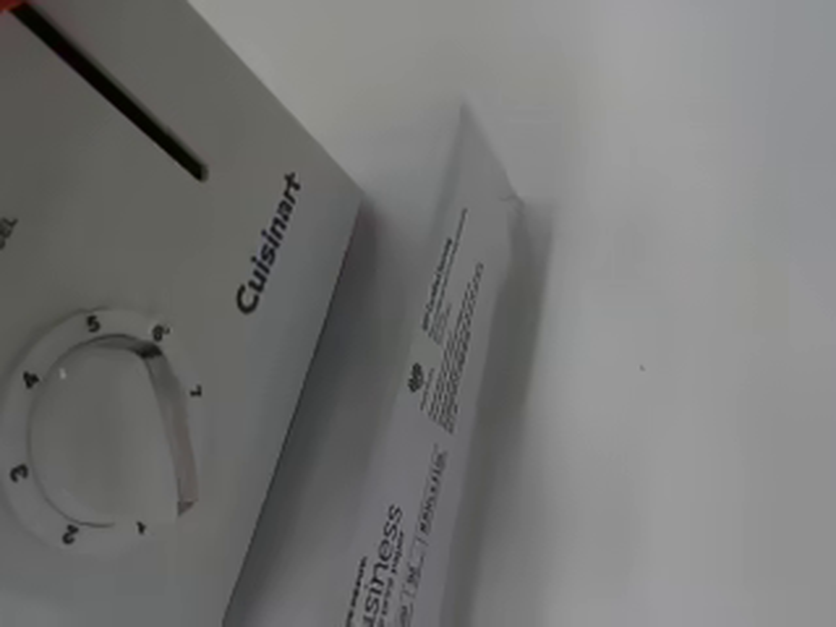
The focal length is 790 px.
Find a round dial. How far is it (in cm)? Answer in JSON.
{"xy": [103, 424], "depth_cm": 16.3}
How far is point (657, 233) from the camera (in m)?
0.27
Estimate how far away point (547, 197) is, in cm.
30.3
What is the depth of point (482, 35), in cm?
37.0
